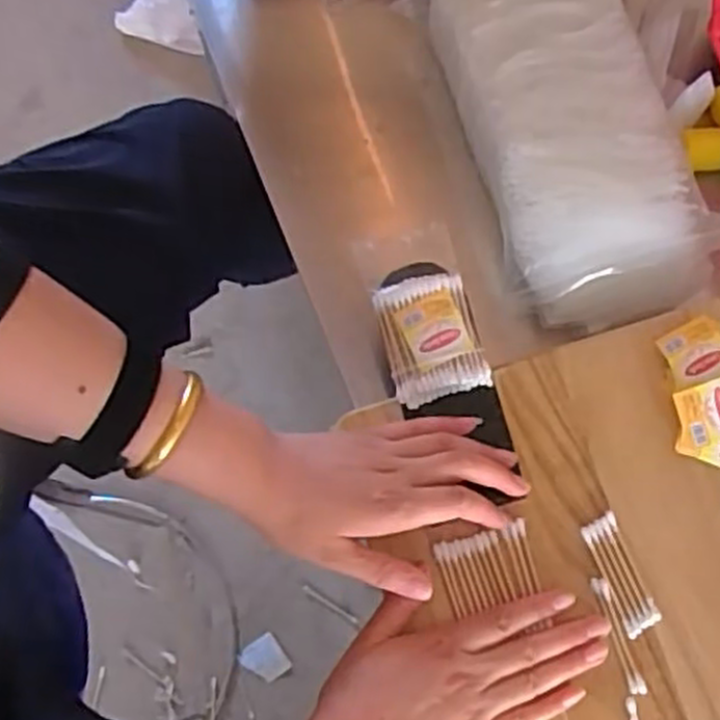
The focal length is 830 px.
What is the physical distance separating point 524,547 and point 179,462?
8.49 inches

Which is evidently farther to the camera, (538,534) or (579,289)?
(579,289)

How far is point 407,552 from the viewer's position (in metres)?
0.504

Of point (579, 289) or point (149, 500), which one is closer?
point (579, 289)

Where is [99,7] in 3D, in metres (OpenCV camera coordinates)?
(-0.359, -0.484, 1.245)

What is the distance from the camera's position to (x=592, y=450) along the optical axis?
0.526 meters

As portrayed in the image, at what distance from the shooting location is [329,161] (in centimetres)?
69.7

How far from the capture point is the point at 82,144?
0.598 metres

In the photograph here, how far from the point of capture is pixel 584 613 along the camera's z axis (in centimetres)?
49.2

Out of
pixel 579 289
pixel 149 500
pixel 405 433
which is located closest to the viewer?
pixel 405 433

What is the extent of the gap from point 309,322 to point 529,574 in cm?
64.3

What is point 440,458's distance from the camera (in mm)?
490

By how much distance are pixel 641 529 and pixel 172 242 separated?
373 millimetres

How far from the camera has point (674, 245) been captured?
56.6 cm

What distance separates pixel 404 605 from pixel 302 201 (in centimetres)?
37.1

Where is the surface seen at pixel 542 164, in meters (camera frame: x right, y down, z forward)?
(0.125, -0.129, 0.572)

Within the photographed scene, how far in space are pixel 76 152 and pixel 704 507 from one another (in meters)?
0.477

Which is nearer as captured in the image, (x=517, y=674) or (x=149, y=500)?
(x=517, y=674)

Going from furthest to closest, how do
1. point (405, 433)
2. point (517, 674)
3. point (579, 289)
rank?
point (579, 289), point (405, 433), point (517, 674)

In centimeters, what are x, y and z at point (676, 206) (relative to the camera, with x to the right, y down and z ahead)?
(21.6, -10.2, 56.5)

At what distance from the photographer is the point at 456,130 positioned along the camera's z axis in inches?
25.82

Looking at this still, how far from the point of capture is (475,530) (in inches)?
20.02

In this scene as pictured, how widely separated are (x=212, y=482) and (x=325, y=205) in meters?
0.314
